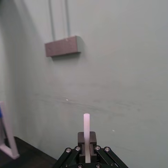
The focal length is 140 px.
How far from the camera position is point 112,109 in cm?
71.5

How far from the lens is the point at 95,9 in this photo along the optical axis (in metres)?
0.684

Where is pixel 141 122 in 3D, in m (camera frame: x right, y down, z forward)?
(0.263, 0.178, 0.639)

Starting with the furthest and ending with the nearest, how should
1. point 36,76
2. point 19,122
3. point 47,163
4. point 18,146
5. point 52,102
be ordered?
point 19,122
point 36,76
point 52,102
point 18,146
point 47,163

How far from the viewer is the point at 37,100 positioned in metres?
1.105

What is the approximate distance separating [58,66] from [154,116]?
2.011 ft

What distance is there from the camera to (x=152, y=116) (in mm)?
606

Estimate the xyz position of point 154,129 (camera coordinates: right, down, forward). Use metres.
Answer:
(0.309, 0.197, 0.608)

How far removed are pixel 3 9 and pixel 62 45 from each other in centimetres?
82.4

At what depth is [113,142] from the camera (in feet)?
2.450

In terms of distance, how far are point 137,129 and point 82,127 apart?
0.333 meters

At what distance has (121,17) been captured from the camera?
0.617 metres

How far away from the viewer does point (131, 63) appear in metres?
0.623

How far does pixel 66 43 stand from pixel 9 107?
1.081 m

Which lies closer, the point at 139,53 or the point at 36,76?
the point at 139,53

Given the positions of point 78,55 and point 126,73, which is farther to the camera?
point 78,55

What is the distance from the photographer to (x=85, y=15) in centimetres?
72.1

